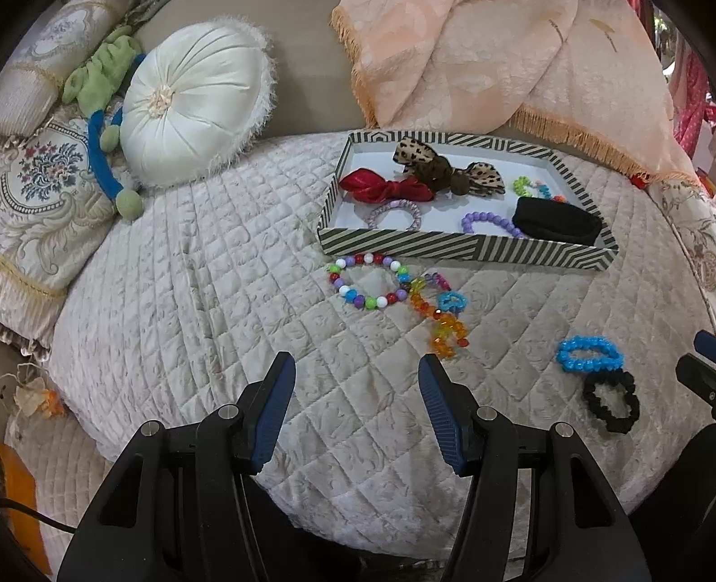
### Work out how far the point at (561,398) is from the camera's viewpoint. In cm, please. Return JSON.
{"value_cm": 16.1}

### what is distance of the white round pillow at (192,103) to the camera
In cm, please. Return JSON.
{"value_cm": 34.1}

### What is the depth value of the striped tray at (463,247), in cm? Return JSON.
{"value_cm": 23.8}

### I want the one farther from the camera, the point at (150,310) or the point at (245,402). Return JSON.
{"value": "point at (150,310)"}

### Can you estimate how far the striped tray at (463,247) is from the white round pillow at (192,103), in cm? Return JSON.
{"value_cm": 49.4}

